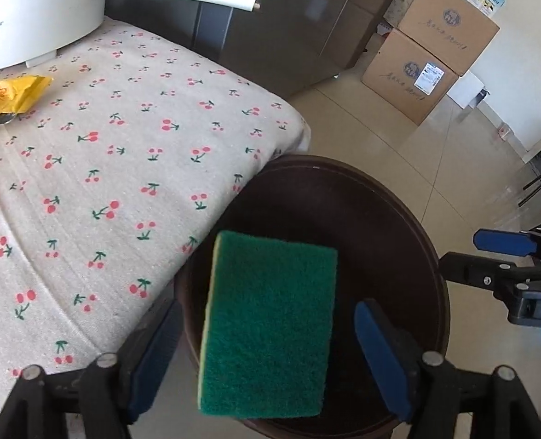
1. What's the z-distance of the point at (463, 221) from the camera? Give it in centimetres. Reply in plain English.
The camera is separated from the point at (463, 221) by 82.8 cm.
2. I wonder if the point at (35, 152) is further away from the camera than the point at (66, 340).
Yes.
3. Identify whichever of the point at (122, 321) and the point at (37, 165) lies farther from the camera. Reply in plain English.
Comparing the point at (122, 321) with the point at (37, 165), the object at greater depth is the point at (37, 165).
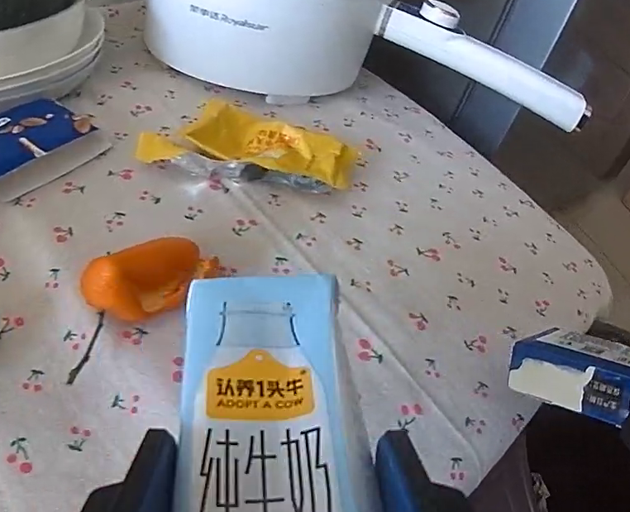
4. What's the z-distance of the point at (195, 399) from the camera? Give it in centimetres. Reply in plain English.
The camera is separated from the point at (195, 399) by 11.3 cm.
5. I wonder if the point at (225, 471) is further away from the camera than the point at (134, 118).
No.
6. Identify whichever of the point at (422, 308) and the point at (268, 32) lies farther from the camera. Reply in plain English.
Comparing the point at (422, 308) with the point at (268, 32), the object at greater depth is the point at (268, 32).
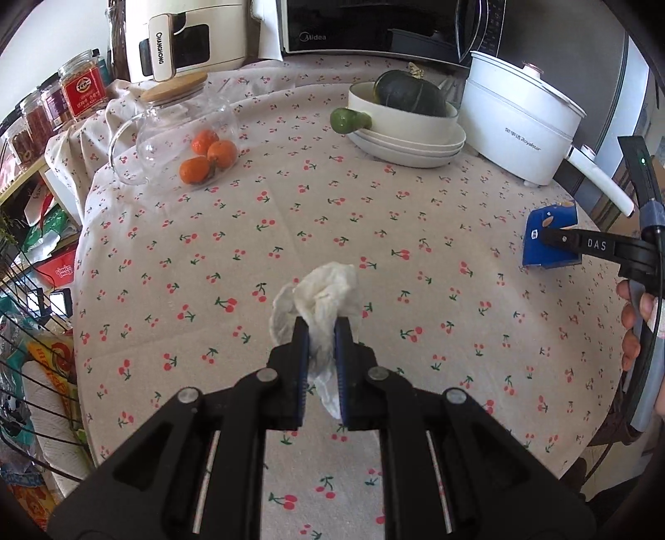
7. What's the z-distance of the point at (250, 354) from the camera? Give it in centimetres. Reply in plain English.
The camera is separated from the point at (250, 354) by 16.5 cm.
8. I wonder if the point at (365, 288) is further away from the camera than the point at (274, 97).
No.
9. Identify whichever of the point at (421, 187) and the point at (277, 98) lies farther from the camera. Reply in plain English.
Comparing the point at (421, 187) with the point at (277, 98), the object at greater depth is the point at (277, 98).
